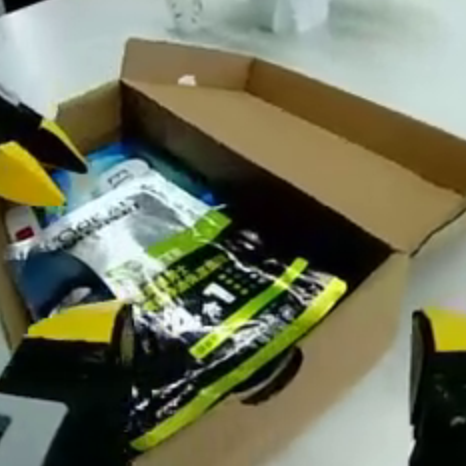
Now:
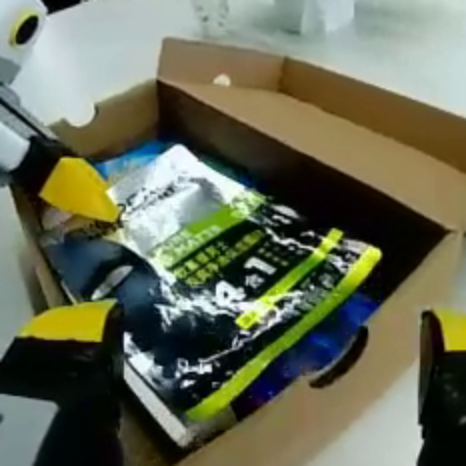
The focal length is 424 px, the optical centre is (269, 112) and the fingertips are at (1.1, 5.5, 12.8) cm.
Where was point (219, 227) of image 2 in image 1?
[179, 250]
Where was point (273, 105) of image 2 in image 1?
[237, 107]
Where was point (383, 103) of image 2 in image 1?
[349, 107]
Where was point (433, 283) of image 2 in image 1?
[376, 303]
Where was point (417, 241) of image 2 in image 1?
[364, 258]
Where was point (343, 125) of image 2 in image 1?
[307, 128]
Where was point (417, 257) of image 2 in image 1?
[360, 276]
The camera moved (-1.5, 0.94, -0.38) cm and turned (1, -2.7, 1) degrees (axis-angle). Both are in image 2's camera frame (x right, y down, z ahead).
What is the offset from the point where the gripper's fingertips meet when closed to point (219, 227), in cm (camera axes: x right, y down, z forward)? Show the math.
Match in image 1: (179, 250)
Lens distortion: too large to triangulate
Estimated depth ≈ 21.5 cm
Right of the camera ≈ -2.7 cm
Down from the camera ≈ 6.0 cm
From the fingertips = (right, down, depth) − fingertips = (-2.7, 6.0, 21.5) − (1.1, 5.5, 12.8) = (-3.8, 0.5, 8.7) cm
Would closing now pinch that exact spot? no
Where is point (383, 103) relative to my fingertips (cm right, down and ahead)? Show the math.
Match in image 1: (349, 107)
Lens distortion: too large to triangulate
Estimated depth ≈ 36.9 cm
Right of the camera ≈ 10.1 cm
Down from the camera ≈ -0.9 cm
From the fingertips = (right, down, depth) − fingertips = (10.1, -0.9, 36.9) − (1.1, 5.5, 12.8) = (9.0, -6.4, 24.1) cm
Would closing now pinch that exact spot? no
